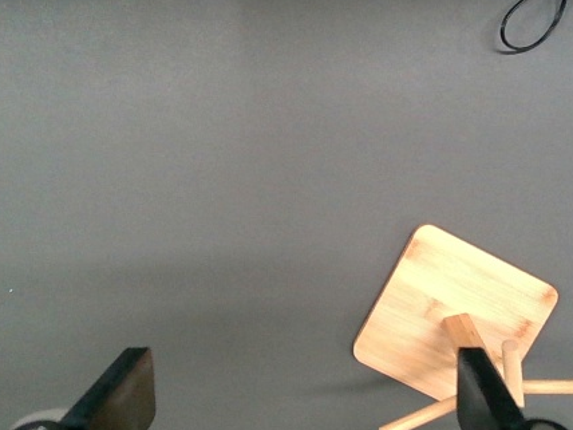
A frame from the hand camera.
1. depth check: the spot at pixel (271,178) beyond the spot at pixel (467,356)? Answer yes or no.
Yes
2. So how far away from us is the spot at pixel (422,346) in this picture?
0.540 m
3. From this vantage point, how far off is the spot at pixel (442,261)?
0.520 m
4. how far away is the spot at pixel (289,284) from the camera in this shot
0.551 m
